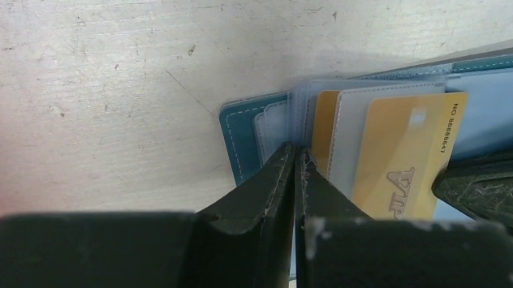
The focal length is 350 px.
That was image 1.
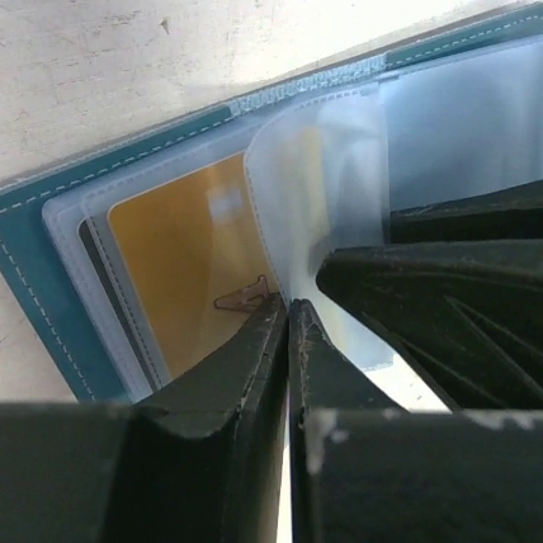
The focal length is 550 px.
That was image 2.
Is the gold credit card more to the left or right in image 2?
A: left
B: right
A

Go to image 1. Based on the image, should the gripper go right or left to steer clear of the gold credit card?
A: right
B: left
B

